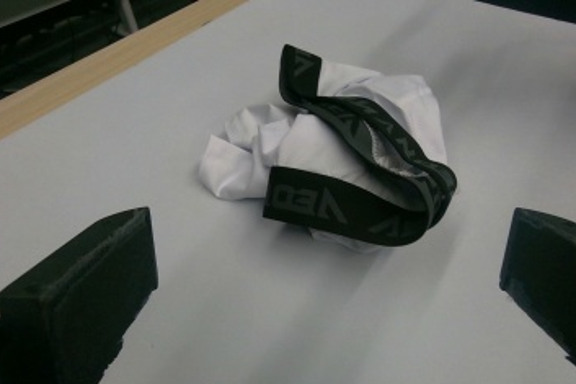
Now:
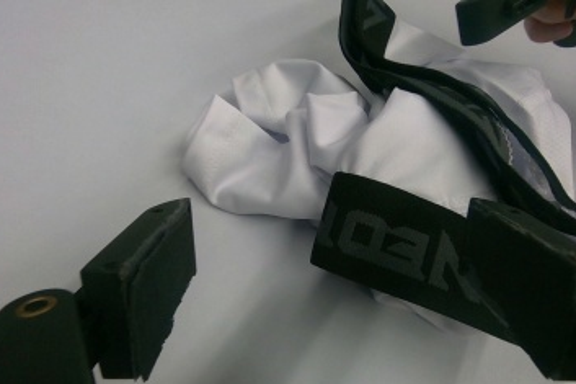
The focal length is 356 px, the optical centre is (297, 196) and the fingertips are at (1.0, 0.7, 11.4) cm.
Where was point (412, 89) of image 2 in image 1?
[309, 112]
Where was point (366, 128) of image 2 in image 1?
[283, 139]
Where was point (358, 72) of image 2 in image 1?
[292, 105]
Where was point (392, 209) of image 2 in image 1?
[296, 181]
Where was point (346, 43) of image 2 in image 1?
[283, 88]
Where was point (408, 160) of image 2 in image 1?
[306, 153]
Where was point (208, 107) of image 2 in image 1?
[207, 142]
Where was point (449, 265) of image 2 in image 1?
[329, 205]
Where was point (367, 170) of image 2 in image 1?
[284, 163]
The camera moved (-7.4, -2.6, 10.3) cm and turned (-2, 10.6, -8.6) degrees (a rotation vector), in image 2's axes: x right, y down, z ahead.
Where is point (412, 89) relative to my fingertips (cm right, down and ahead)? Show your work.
In image 1: (309, 112)
Lens distortion: small
With the camera's turn undone = (309, 112) rotated by (2, -10.6, 8.6) degrees = (256, 96)
Disparity in x = 256 - 412 = -156 px
Pixels from centre = 256 - 297 = -41 px
Depth = (focal length · move right - pixels from centre · move ahead) / disparity = (356 · (-7.4) - (-41) · 10.3) / (-156) = (-2634.4 - (-422.3)) / (-156) = -2212.1 / (-156) = 14.2 cm
Right of the camera = (x - centre x) · depth / focal length = (412 - 297) · 14.2 / 356 = 4.6 cm
Down from the camera = (y - centre y) · depth / focal length = (89 - 196) · 14.2 / 356 = -4.3 cm
Offset = (right, down, depth) - fingertips = (4.6, -4.3, 14.2) - (1.0, 0.7, 11.4) = (3.6, -5.0, 2.8) cm
Between the fingers? no
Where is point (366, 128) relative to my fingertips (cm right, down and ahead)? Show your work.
In image 1: (283, 139)
Lens distortion: small
With the camera's turn undone = (283, 139) rotated by (2, -10.6, 8.6) degrees = (226, 118)
Disparity in x = 226 - 366 = -140 px
Pixels from centre = 226 - 297 = -71 px
Depth = (focal length · move right - pixels from centre · move ahead) / disparity = (356 · (-7.4) - (-71) · 10.3) / (-140) = (-2634.4 - (-731.3)) / (-140) = -1903.1 / (-140) = 13.6 cm
Right of the camera = (x - centre x) · depth / focal length = (366 - 297) · 13.6 / 356 = 2.6 cm
Down from the camera = (y - centre y) · depth / focal length = (128 - 196) · 13.6 / 356 = -2.6 cm
Offset = (right, down, depth) - fingertips = (2.6, -2.6, 13.6) - (1.0, 0.7, 11.4) = (1.6, -3.3, 2.2) cm
Between the fingers? no
